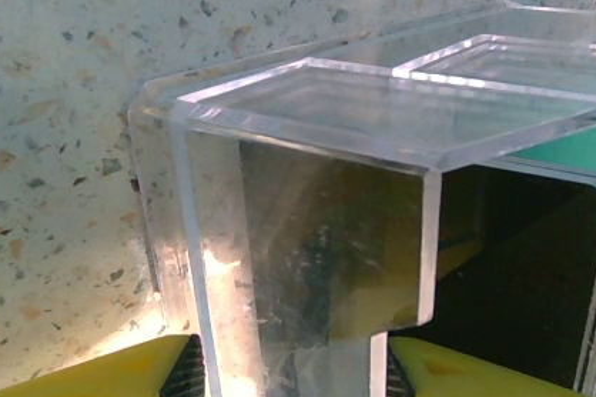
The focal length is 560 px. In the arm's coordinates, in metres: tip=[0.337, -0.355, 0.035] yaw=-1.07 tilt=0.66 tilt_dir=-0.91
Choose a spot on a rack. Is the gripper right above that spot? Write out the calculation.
Rack: pixel (308, 103)
Spot straight below the gripper: (286, 363)
Error right in the image ≈ 0.009 m
Error up in the image ≈ 0.042 m
Image right, in the arm's axes = (cos(yaw), sin(yaw)) = (cos(-1.07), sin(-1.07)) = (0.480, -0.877)
Image up, in the arm's axes = (-sin(yaw), cos(yaw)) = (0.877, 0.480)
Move = error right · image right + error up · image up = 0.009 · (0.480, -0.877) + 0.042 · (0.877, 0.480) = (0.041, 0.012) m
Target = tip + move = (0.337, -0.355) + (0.041, 0.012) = (0.378, -0.343) m
Distance to move = √(0.041² + 0.012²) = 0.043 m
Lined up (within 0.02 m)? 0.043 ≥ 0.02, so no
